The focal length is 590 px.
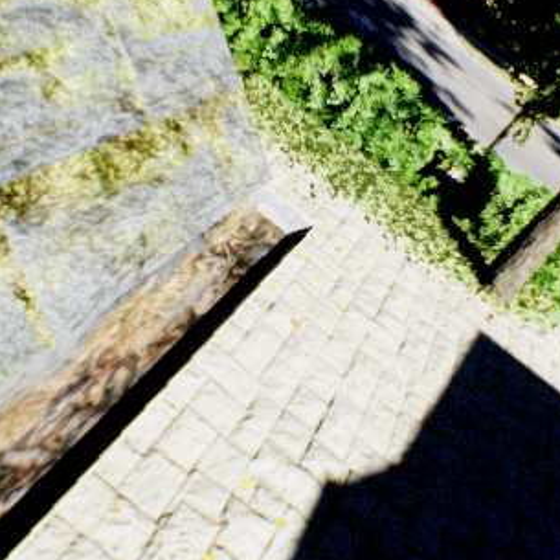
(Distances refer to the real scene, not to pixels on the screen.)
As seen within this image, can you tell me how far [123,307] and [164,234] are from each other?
23 centimetres

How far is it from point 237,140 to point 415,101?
949 cm

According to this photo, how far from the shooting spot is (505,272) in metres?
9.12

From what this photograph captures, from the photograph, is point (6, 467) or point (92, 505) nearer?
point (6, 467)

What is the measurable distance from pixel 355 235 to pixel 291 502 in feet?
14.3

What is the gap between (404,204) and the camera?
10.1 m

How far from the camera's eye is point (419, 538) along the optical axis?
222 inches

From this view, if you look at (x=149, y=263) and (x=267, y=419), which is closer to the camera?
(x=149, y=263)

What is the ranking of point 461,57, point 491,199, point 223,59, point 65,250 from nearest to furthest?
point 65,250, point 223,59, point 491,199, point 461,57

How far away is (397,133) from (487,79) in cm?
1202

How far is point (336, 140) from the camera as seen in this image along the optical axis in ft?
33.9

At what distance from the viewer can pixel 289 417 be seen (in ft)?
19.2

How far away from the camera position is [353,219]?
8.91 meters

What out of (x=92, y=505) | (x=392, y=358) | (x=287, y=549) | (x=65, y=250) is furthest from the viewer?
(x=392, y=358)

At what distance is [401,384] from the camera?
6.94m

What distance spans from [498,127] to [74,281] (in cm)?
1728

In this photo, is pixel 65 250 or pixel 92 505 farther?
pixel 92 505

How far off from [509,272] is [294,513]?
18.5 ft

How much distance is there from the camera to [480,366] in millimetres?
7956

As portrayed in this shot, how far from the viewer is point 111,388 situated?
1.35 meters

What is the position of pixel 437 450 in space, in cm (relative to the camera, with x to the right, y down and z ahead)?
(174, 183, 651)

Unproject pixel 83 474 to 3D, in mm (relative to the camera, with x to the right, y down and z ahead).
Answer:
(-341, 336, 1100)

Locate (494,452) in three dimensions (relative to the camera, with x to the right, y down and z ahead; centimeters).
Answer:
(253, 199, 694)
